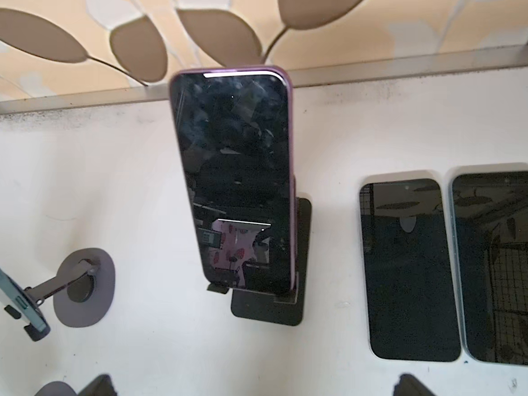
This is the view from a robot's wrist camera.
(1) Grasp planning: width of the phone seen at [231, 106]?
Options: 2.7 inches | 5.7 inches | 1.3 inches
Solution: 2.7 inches
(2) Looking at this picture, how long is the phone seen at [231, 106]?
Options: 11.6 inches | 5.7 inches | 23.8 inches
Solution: 5.7 inches
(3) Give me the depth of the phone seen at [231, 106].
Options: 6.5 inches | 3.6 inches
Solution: 6.5 inches
